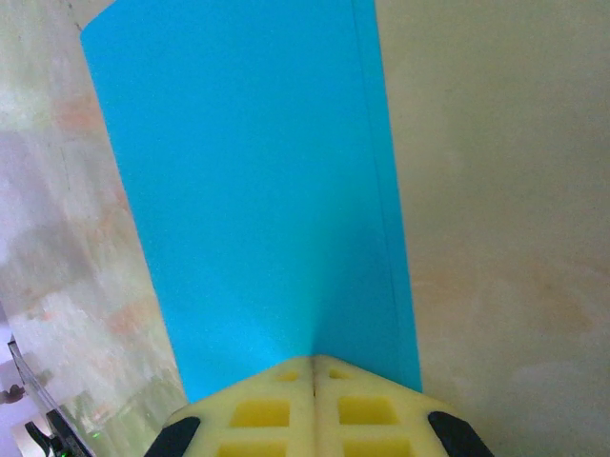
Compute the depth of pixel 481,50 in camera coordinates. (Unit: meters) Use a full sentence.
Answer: Relative to the camera, pixel 481,50 sits at a depth of 0.051 meters.
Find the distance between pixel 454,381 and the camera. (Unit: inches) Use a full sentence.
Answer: The camera is separated from pixel 454,381 by 2.7 inches.
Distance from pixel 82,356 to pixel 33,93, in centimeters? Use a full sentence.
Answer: The straight-line distance between pixel 33,93 and pixel 82,356 is 19.0 centimeters.
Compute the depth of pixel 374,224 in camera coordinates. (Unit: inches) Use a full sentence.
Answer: Looking through the camera, pixel 374,224 is about 2.8 inches away.
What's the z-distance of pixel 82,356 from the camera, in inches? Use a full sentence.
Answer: Pixel 82,356 has a depth from the camera of 10.7 inches.
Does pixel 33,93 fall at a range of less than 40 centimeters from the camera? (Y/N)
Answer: Y.
